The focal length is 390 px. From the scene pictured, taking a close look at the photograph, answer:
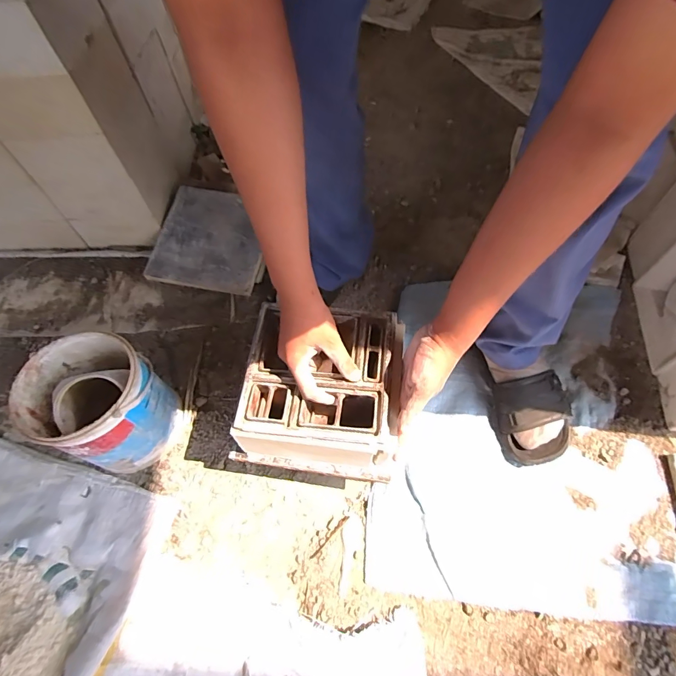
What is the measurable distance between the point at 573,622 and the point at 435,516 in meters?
0.232

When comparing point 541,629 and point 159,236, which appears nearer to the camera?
point 541,629

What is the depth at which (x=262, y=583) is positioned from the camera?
0.592m

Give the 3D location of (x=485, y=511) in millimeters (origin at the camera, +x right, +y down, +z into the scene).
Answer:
(239, 283, 625)

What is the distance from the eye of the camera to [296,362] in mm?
478

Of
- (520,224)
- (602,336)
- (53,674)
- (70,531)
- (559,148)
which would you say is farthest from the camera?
(602,336)

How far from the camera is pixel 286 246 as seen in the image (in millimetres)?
438

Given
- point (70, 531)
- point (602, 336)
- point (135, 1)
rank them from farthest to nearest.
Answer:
point (135, 1) → point (602, 336) → point (70, 531)

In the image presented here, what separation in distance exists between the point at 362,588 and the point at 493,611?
0.196 m

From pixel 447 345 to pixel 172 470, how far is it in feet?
1.733

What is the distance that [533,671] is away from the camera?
20.82 inches

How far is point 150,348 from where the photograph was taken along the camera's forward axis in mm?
825

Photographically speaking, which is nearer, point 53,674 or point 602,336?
point 53,674

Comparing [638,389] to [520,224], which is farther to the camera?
[638,389]

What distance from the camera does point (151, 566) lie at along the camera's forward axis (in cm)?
60.0

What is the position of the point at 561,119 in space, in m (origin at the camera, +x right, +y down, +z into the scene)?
(0.179, -0.174, 0.317)

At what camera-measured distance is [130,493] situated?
2.163 ft

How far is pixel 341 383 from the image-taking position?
0.512 m

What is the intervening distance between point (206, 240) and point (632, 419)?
904 millimetres

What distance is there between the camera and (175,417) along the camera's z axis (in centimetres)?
71.3

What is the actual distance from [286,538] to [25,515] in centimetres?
43.6

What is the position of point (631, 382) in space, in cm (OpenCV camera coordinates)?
(53.2, 8.2, 70.2)

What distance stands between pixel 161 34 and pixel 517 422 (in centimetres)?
118.0
